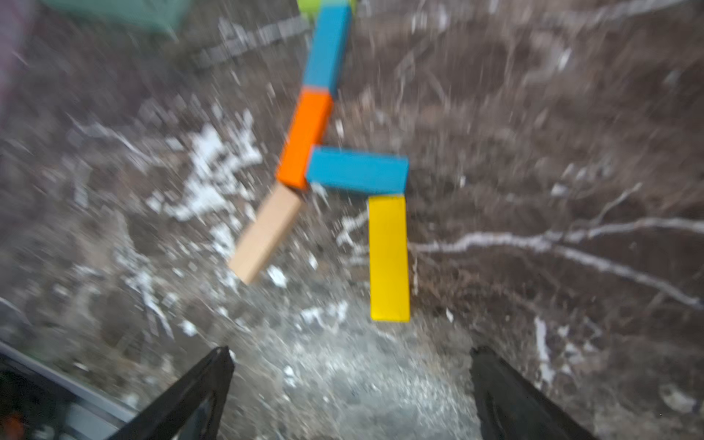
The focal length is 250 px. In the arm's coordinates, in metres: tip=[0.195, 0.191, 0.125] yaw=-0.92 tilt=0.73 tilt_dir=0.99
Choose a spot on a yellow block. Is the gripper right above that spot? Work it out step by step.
Yellow block: pixel (387, 206)
Spot straight below the gripper: (387, 321)
Offset right in the picture ≈ 0.002 m
Offset up in the picture ≈ 0.082 m
Picture right, in the arm's axes = (cos(yaw), sin(yaw)) = (cos(-0.92), sin(-0.92)) = (0.606, -0.796)
Picture up, in the arm's axes = (-sin(yaw), cos(yaw)) = (0.796, 0.606)
Move = offset right · picture right + offset up · picture up = 0.002 · (0.606, -0.796) + 0.082 · (0.796, 0.606) = (0.066, 0.048) m
New position = tip + move = (0.195, 0.191) + (0.066, 0.048) = (0.261, 0.239) m
Distance to move = √(0.066² + 0.048²) = 0.082 m
Lined up (within 0.02 m)? 0.082 ≥ 0.02, so no
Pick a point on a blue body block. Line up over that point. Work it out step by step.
Blue body block: pixel (367, 173)
Spot straight below the gripper: (387, 321)
Offset right in the picture ≈ -0.013 m
Offset up in the picture ≈ 0.110 m
Picture right, in the arm's axes = (cos(yaw), sin(yaw)) = (cos(-0.92), sin(-0.92)) = (0.606, -0.796)
Picture up, in the arm's axes = (-sin(yaw), cos(yaw)) = (0.796, 0.606)
Move = offset right · picture right + offset up · picture up = -0.013 · (0.606, -0.796) + 0.110 · (0.796, 0.606) = (0.080, 0.077) m
New position = tip + move = (0.195, 0.191) + (0.080, 0.077) = (0.275, 0.268) m
Distance to move = √(0.080² + 0.077²) = 0.111 m
Already lined up (within 0.02 m)? 0.111 ≥ 0.02, so no
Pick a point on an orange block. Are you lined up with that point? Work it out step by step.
Orange block: pixel (314, 109)
Spot straight below the gripper: (387, 321)
Offset right in the picture ≈ -0.064 m
Offset up in the picture ≈ 0.174 m
Picture right, in the arm's axes = (cos(yaw), sin(yaw)) = (cos(-0.92), sin(-0.92)) = (0.606, -0.796)
Picture up, in the arm's axes = (-sin(yaw), cos(yaw)) = (0.796, 0.606)
Move = offset right · picture right + offset up · picture up = -0.064 · (0.606, -0.796) + 0.174 · (0.796, 0.606) = (0.100, 0.156) m
New position = tip + move = (0.195, 0.191) + (0.100, 0.156) = (0.295, 0.347) m
Distance to move = √(0.100² + 0.156²) = 0.185 m
Lined up (within 0.02 m)? 0.185 ≥ 0.02, so no
